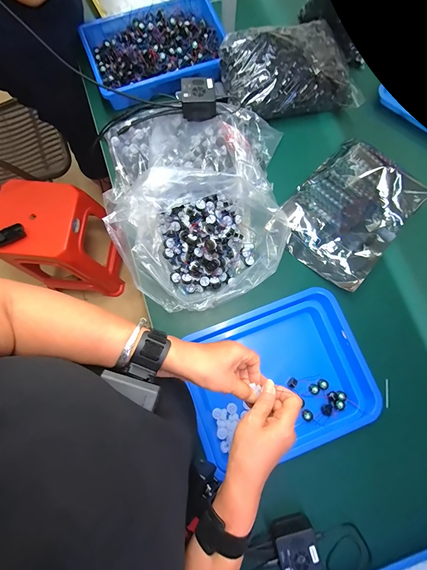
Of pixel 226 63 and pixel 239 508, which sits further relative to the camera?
pixel 226 63

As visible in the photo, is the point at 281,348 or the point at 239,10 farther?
the point at 239,10

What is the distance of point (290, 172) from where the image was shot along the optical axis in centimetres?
84.5

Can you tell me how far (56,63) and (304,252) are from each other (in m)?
0.787

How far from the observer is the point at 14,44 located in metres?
0.591

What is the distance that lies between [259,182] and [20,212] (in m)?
0.874

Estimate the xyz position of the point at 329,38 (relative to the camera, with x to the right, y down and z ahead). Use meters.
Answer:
(0.297, -0.629, 0.658)

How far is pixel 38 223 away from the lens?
0.936 m

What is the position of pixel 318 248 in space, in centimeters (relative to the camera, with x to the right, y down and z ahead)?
(25.6, -8.7, 62.2)

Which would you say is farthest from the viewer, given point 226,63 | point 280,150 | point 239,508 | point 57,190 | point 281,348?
point 57,190

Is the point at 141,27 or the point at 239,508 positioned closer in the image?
the point at 239,508

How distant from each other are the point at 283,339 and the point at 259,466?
32.1 cm

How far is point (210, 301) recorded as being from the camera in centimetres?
55.1

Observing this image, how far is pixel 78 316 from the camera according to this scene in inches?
10.99

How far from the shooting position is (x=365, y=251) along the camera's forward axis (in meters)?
0.592

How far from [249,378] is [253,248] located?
0.332 m

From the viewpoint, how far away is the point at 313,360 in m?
0.571

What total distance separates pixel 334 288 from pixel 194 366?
469mm

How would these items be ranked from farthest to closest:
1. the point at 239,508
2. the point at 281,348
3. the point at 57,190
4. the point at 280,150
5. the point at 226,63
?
the point at 57,190 > the point at 280,150 > the point at 226,63 > the point at 281,348 > the point at 239,508

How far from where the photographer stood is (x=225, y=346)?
1.091 ft

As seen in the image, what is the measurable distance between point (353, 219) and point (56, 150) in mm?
1210

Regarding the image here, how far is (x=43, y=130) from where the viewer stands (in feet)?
3.689

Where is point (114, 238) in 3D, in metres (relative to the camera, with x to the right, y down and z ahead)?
(-0.190, -0.089, 0.496)
